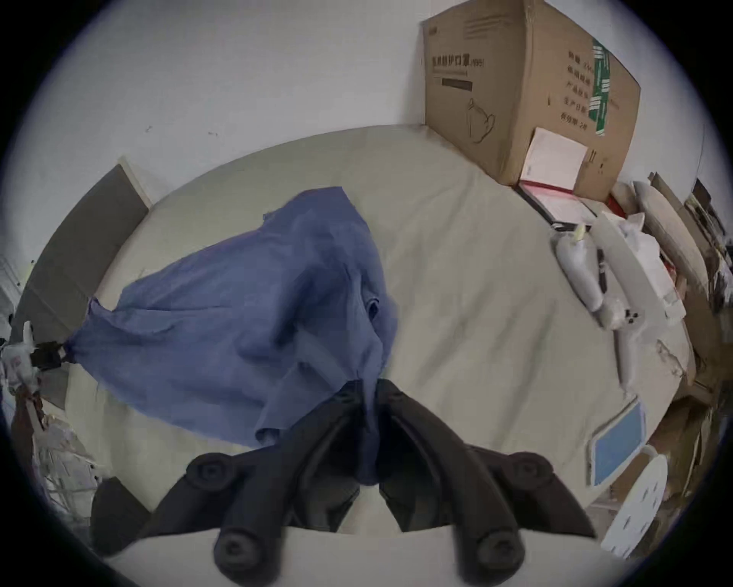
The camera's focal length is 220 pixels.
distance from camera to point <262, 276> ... 0.269 metres
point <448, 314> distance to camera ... 0.232 metres
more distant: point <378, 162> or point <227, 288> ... point <378, 162>
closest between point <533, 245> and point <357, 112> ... point <533, 245>
